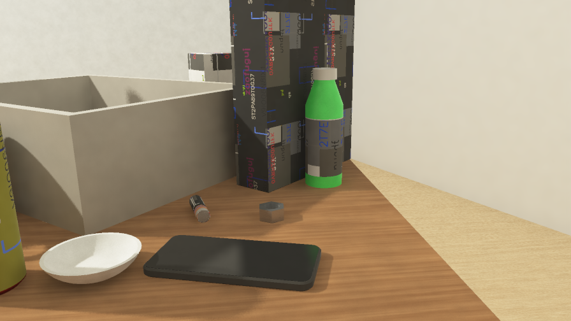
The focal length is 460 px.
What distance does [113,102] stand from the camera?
0.837 m

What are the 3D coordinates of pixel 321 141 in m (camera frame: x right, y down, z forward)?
(0.045, -0.024, 0.573)

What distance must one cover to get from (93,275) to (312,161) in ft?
1.012

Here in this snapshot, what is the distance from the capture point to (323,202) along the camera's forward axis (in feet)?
1.770

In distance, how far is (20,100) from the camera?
0.762m

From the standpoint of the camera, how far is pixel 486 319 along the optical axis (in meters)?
0.316

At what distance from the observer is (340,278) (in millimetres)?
371

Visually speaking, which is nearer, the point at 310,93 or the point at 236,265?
the point at 236,265

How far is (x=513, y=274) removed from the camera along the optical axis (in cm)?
222.6

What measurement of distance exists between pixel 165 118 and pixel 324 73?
196 mm

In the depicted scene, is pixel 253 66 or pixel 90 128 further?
pixel 253 66

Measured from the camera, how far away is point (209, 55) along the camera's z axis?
0.750 metres

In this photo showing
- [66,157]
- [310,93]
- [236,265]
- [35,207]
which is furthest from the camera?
[310,93]

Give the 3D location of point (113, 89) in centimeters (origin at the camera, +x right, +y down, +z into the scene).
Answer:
(-30.8, -12.7, 82.9)

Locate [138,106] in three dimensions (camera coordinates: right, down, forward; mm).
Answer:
(-155, -57, 487)

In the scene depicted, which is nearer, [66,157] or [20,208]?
[66,157]

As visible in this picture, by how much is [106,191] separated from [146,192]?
2.05 inches

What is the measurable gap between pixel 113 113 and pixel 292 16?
0.239 metres

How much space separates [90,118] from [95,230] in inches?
4.43

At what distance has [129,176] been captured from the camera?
0.488 metres

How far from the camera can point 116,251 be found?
0.407m

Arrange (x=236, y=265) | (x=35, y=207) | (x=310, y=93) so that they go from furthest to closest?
(x=310, y=93) > (x=35, y=207) > (x=236, y=265)

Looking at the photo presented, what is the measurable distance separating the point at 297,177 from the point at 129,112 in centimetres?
23.6
